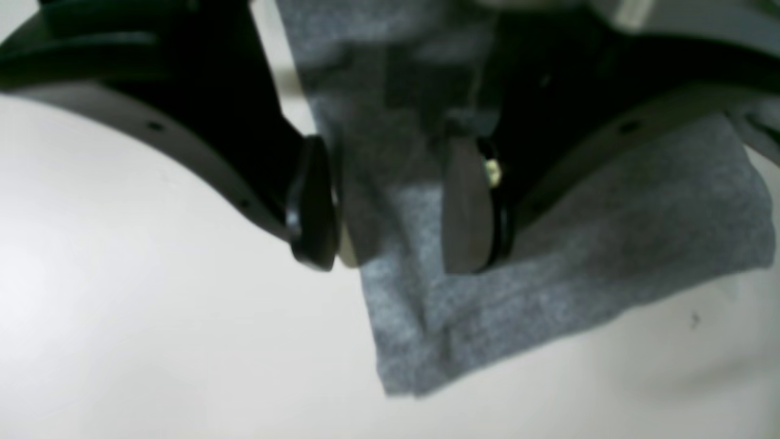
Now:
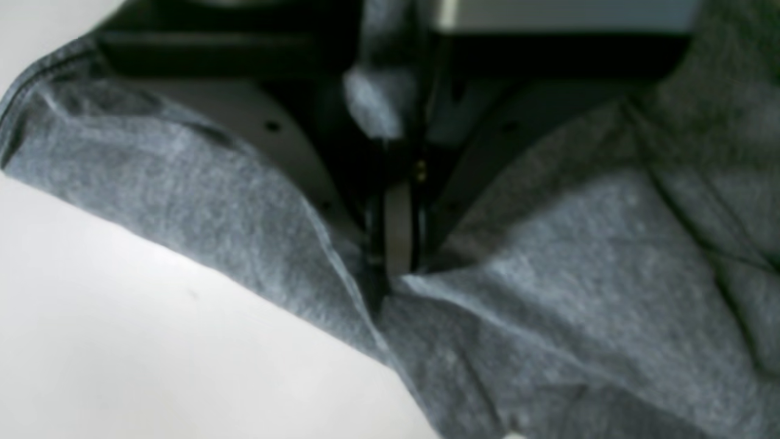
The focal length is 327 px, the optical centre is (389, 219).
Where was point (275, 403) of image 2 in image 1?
[321, 287]
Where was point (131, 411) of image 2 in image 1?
[116, 362]
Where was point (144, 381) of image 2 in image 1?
[132, 314]
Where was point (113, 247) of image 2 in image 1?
[59, 150]
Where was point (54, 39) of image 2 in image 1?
out of view
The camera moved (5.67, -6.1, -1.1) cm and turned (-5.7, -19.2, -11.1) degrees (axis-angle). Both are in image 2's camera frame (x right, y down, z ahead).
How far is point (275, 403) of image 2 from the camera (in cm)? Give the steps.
Match in image 1: (321, 287)
Lens distortion: small
Corrected for the turn = (321, 287) rotated by (5.7, 19.2, 11.1) degrees = (423, 249)
Shift in y = 249 - 403 = -154 px
Pixels from centre = 249 - 219 = 30 px
Depth = (focal length · move down - pixels from centre · move ahead) / shift = (327 · (-6.1) - 30 · (-1.1)) / (-154) = (-1994.7 - (-33)) / (-154) = -1961.7 / (-154) = 12.7 cm
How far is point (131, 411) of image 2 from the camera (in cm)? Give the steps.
Match in image 1: (116, 362)
Lens distortion: small
Corrected for the turn = (116, 362) rotated by (5.7, 19.2, 11.1) degrees = (256, 269)
Shift in y = 269 - 411 = -142 px
Pixels from centre = 269 - 219 = 50 px
Depth = (focal length · move down - pixels from centre · move ahead) / shift = (327 · (-6.1) - 50 · (-1.1)) / (-142) = (-1994.7 - (-55)) / (-142) = -1939.7 / (-142) = 13.7 cm
